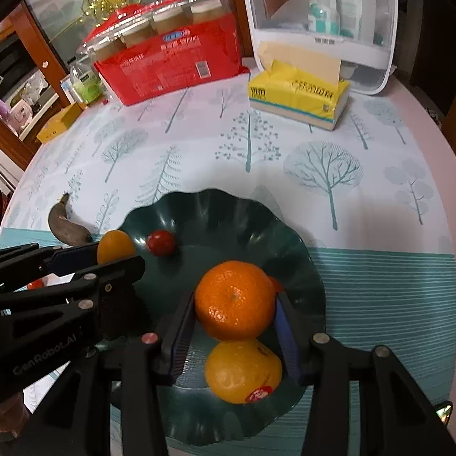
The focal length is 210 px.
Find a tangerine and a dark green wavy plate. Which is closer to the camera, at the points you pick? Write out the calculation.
Tangerine: pixel (234, 295), depth: about 10.2 cm
Dark green wavy plate: pixel (215, 227), depth: about 20.5 cm
Compare the depths: 10.2 < 20.5
Closer: tangerine
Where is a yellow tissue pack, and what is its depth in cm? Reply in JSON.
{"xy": [285, 91], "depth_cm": 22.7}
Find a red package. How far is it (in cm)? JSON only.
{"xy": [168, 70], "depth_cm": 30.3}
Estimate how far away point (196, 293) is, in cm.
11.3
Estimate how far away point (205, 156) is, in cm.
26.0
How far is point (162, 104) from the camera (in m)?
0.34
